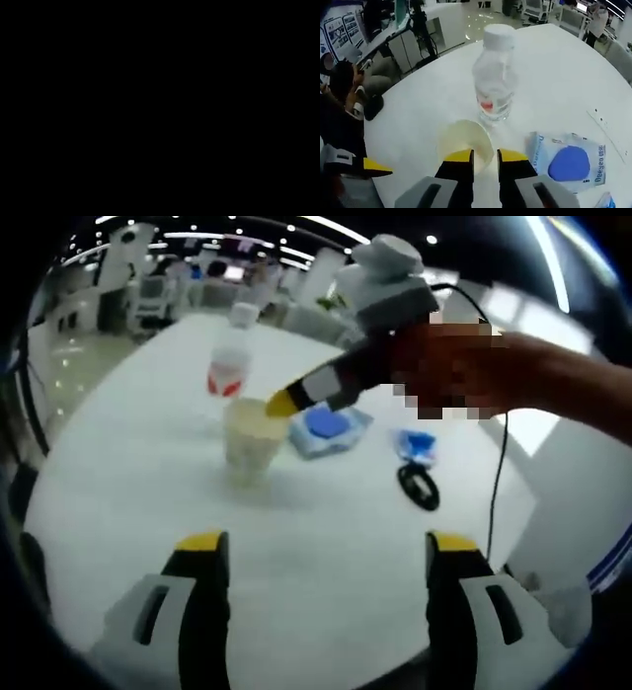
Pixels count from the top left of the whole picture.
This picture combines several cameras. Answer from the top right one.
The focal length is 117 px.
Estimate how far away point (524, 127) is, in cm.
22.0
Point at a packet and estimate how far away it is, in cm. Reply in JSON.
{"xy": [570, 163], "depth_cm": 15.4}
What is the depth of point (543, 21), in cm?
192.8
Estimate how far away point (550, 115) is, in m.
0.230
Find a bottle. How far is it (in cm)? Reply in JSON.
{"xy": [495, 83], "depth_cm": 12.9}
